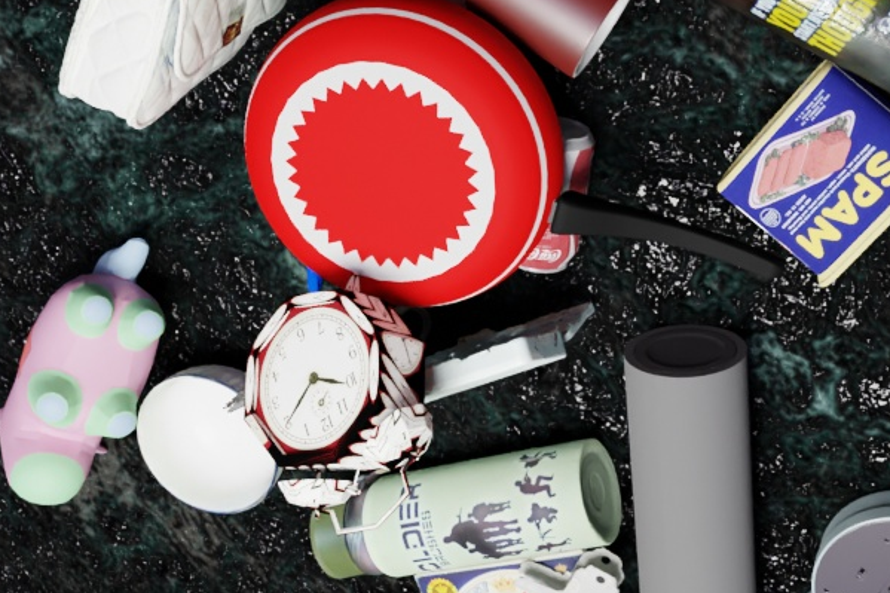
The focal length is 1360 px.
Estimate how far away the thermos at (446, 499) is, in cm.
100.7
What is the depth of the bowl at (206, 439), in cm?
105.1
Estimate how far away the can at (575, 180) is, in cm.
91.3
